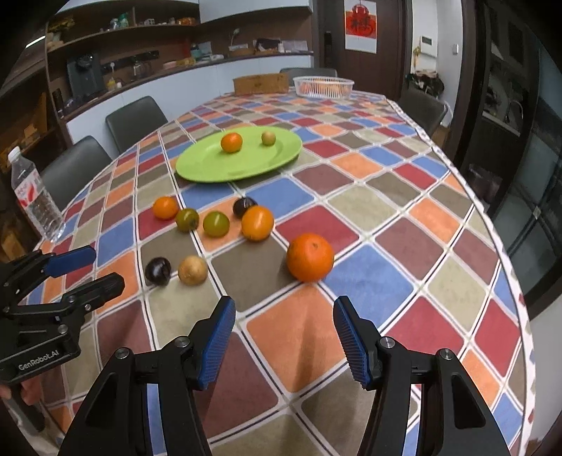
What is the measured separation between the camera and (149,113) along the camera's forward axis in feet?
2.925

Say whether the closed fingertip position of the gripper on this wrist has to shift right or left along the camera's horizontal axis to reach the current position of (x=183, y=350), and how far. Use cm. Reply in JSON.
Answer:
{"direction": "left", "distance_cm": 3.9}

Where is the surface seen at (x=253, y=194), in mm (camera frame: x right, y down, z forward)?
(-40, -60, 271)

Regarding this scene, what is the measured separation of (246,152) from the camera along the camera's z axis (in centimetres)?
35.3

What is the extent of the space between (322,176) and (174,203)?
0.205 meters

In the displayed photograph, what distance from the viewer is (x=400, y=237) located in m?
0.213

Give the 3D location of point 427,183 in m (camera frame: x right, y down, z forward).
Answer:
(0.231, -0.093, 0.284)

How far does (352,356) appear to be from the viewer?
8.1 centimetres

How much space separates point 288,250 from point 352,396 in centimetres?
12.5

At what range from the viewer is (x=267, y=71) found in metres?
1.495

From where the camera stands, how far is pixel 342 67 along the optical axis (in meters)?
1.660

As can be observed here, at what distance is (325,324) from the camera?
0.516 ft

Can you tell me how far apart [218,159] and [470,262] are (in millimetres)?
404

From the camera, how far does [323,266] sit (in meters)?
0.166

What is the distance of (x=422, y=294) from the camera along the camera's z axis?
0.166 meters

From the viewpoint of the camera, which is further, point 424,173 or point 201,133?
point 201,133

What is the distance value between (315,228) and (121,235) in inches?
10.22

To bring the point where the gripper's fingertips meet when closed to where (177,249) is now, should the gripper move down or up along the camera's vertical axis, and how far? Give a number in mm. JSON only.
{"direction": "up", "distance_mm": 28}

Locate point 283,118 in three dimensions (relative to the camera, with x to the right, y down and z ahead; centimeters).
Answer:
(-0.2, -32.6, 50.7)

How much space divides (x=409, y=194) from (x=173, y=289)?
0.314m

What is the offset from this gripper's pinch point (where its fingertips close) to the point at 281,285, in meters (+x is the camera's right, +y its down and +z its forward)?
(-0.003, 0.001, 0.053)

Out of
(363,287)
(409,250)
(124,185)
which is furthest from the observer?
(124,185)

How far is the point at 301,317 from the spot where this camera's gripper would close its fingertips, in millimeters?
42

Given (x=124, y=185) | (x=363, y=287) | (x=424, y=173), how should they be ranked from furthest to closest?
(x=124, y=185) → (x=424, y=173) → (x=363, y=287)

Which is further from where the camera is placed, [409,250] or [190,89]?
[190,89]

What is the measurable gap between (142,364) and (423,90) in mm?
2248

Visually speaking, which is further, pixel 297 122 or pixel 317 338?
pixel 297 122
